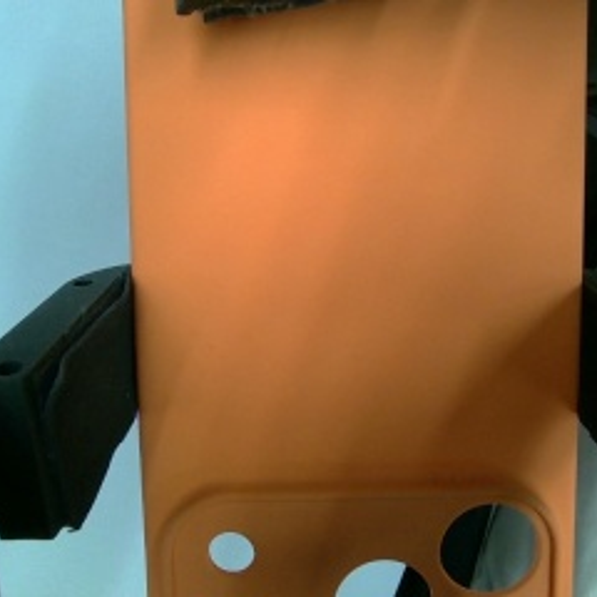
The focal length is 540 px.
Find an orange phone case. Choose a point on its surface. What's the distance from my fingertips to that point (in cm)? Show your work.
Where the fingertips would meet: at (366, 308), depth: about 11.2 cm
Orange phone case: at (356, 130), depth: about 8.7 cm
Ahead = object depth - fingertip depth = 8.7 - 11.2 = -2.5 cm
Right of the fingertips: about -0.4 cm
Down from the fingertips: about -2.9 cm
Distance = sqrt(ahead^2 + right^2 + down^2) = sqrt((-2.5)^2 + (-0.4)^2 + (-2.9)^2) = 3.8 cm
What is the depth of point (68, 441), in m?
0.072
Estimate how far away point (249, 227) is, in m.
0.088
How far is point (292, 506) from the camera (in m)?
0.091
